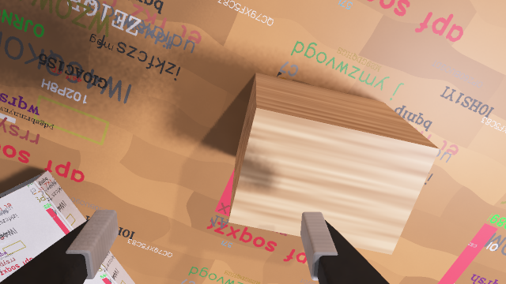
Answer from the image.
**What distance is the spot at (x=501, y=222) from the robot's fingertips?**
0.196 meters.

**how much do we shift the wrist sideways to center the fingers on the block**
Right 0.043 meters.

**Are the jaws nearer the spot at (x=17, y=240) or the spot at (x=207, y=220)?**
The spot at (x=207, y=220).

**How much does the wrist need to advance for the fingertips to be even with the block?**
0.021 meters.

